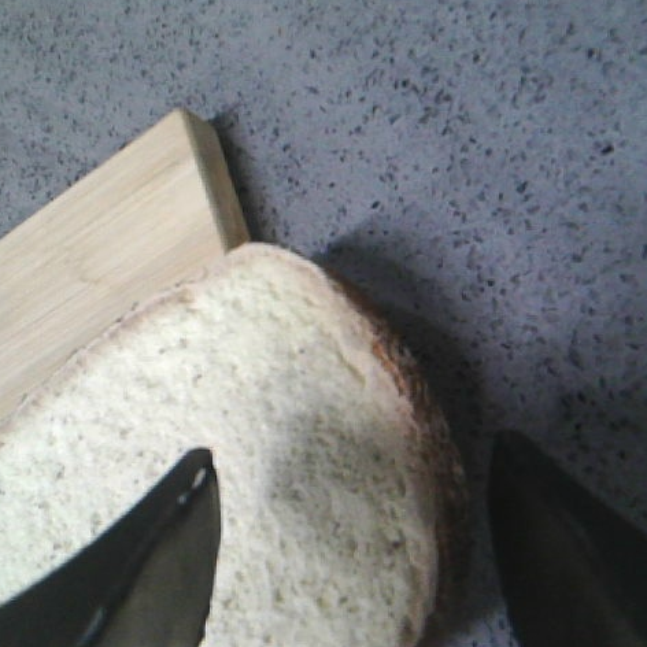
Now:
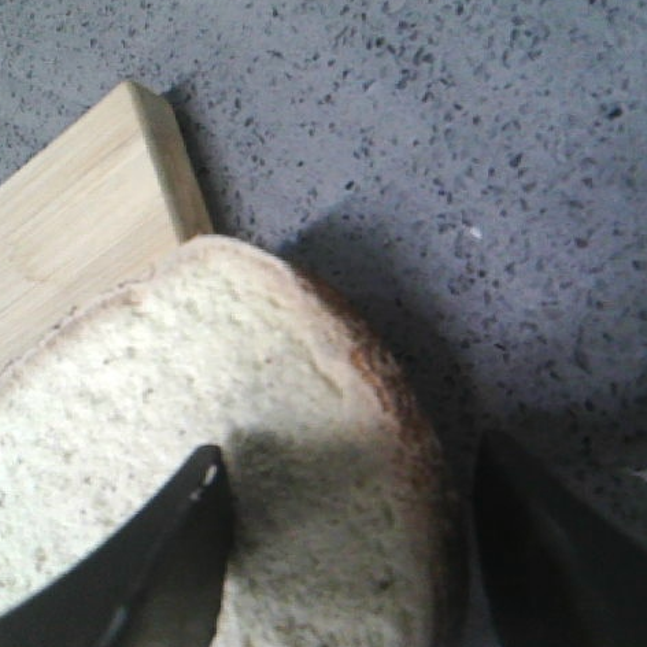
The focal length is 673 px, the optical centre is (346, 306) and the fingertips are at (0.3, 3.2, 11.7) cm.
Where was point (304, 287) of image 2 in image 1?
[335, 288]
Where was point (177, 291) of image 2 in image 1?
[225, 290]
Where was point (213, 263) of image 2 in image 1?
[257, 267]
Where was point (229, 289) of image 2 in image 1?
[270, 290]
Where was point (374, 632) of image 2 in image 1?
[387, 585]
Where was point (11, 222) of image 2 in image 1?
[67, 230]
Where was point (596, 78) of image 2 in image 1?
[592, 120]
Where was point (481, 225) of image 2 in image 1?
[491, 241]
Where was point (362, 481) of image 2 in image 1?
[379, 456]
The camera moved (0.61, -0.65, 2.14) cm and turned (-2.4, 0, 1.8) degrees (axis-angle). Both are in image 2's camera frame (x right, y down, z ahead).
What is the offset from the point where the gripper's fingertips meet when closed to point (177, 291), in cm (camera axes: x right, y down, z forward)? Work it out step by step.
Match in image 1: (225, 290)
Lens distortion: small
Without the rotation = (225, 290) rotated by (2.4, 0, -1.8) degrees = (224, 266)
Disparity in x = 224 − 177 = 47 px
Pixels from centre = 224 − 346 = -122 px
Depth = (focal length × move right − pixels from centre × move ahead) / disparity = (673 × 0.61 − (-122) × 2.14) / 47 = (410.53 − (-261.08)) / 47 = 671.61 / 47 = 14.3 cm
Right of the camera = (x − centre x) × depth / focal length = (177 − 346) × 14.3 / 673 = -3.6 cm
Down from the camera = (y − centre y) × depth / focal length = (291 − 306) × 14.3 / 673 = -0.3 cm
Offset = (right, down, depth) − fingertips = (-3.6, -0.3, 14.3) − (0.3, 3.2, 11.7) = (-3.9, -3.5, 2.6) cm
If I closed now, would that point be between the fingertips? no
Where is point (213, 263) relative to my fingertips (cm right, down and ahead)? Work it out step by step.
Match in image 1: (257, 267)
Lens distortion: small
Without the rotation = (257, 267) rotated by (2.4, 0, -1.8) degrees = (255, 241)
Disparity in x = 255 − 213 = 42 px
Pixels from centre = 255 − 346 = -91 px
Depth = (focal length × move right − pixels from centre × move ahead) / disparity = (673 × 0.61 − (-91) × 2.14) / 42 = (410.53 − (-194.74)) / 42 = 605.27 / 42 = 14.4 cm
Right of the camera = (x − centre x) × depth / focal length = (213 − 346) × 14.4 / 673 = -2.8 cm
Down from the camera = (y − centre y) × depth / focal length = (263 − 306) × 14.4 / 673 = -0.9 cm
Offset = (right, down, depth) − fingertips = (-2.8, -0.9, 14.4) − (0.3, 3.2, 11.7) = (-3.1, -4.1, 2.7) cm
If I closed now, would that point be between the fingertips? no
